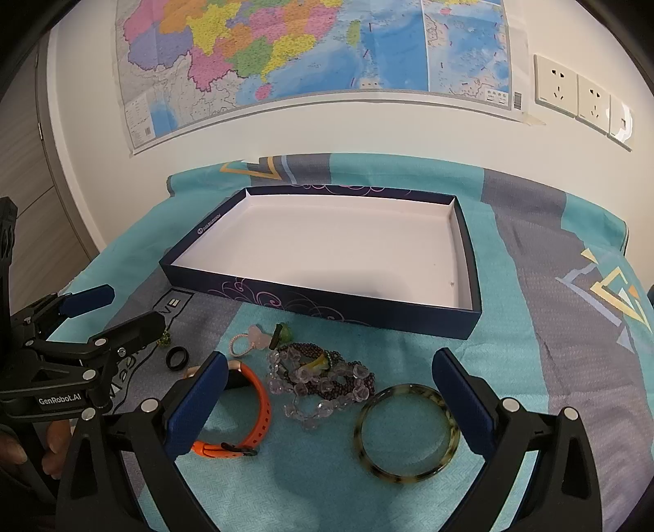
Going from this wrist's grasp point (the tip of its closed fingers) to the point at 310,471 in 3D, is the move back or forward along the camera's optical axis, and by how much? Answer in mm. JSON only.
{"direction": "back", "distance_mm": 18}

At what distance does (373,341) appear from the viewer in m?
0.172

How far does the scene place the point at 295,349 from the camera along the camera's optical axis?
0.535 ft

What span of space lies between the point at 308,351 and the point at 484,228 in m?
0.253

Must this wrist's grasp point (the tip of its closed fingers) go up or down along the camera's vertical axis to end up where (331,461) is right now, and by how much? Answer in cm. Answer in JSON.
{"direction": "down", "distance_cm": 6.3}

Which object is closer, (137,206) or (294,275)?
(294,275)

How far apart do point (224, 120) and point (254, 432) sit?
0.522 metres

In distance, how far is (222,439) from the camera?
12.6 centimetres

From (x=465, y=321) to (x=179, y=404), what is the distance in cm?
16.3

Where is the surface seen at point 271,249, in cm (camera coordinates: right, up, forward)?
(-6.2, 3.7, 26.6)

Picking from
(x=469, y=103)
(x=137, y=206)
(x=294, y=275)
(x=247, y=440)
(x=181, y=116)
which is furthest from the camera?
(x=137, y=206)

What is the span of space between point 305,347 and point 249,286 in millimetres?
68

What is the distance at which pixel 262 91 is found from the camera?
1.110 ft

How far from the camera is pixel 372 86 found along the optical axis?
292 mm

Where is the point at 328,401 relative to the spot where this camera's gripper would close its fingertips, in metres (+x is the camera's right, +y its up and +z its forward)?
(-0.001, -0.035, 0.012)

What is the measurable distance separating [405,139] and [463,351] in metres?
0.331

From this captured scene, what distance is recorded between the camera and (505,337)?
0.155 meters

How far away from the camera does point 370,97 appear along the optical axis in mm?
306

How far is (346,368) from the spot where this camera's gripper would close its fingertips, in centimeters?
2.8

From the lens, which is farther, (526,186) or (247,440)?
(526,186)

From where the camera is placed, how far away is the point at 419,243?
0.816ft

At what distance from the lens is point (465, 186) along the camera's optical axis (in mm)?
330

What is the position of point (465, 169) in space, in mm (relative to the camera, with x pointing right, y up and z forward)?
(214, 178, 320)

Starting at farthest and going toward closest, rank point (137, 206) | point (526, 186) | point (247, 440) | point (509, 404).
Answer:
1. point (137, 206)
2. point (526, 186)
3. point (247, 440)
4. point (509, 404)

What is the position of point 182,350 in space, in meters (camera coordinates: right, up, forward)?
(-0.122, -0.056, 0.179)

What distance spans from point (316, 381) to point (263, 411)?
0.037 metres

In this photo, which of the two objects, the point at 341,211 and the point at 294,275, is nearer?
the point at 294,275
